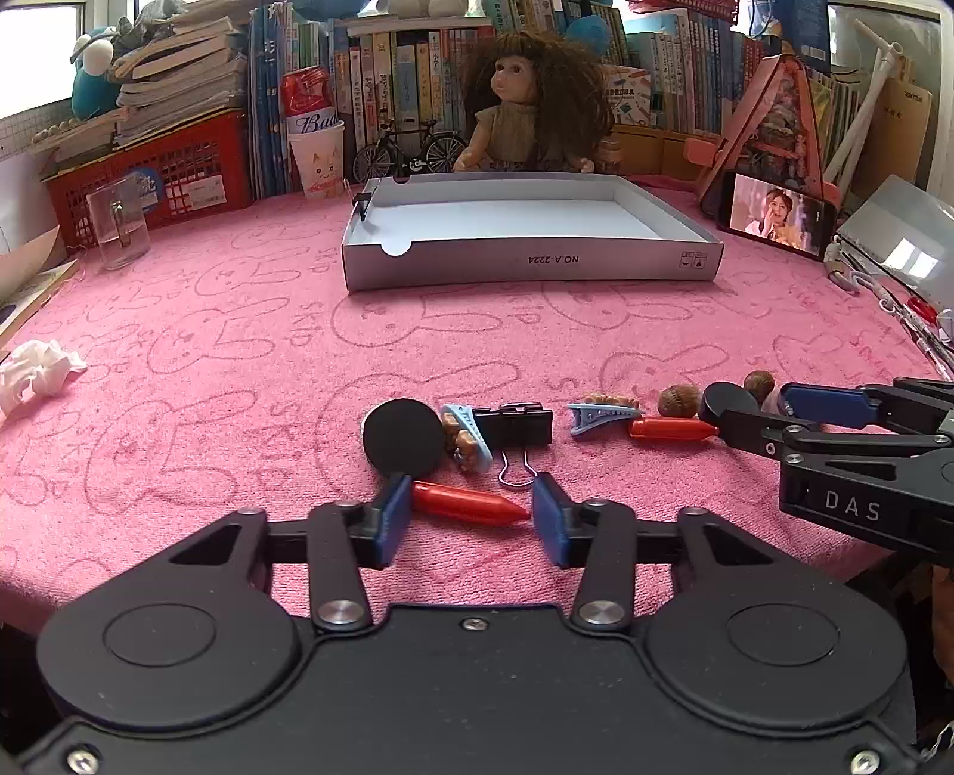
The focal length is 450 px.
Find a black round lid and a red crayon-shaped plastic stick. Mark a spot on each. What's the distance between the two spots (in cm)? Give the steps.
Black round lid: at (402, 434), depth ~ 17.6 cm
Red crayon-shaped plastic stick: at (677, 428), depth ~ 19.0 cm
Difference in the image plane ~ 12.3 cm
Depth difference = 19.0 - 17.6 = 1.4 cm
Total distance = sqrt(difference in the image plane**2 + depth difference**2) = sqrt(12.3**2 + 1.4**2) = 12.4 cm
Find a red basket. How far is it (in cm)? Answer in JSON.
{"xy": [194, 168], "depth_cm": 49.8}
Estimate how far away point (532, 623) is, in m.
0.058
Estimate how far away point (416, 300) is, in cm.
29.8
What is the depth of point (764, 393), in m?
0.209
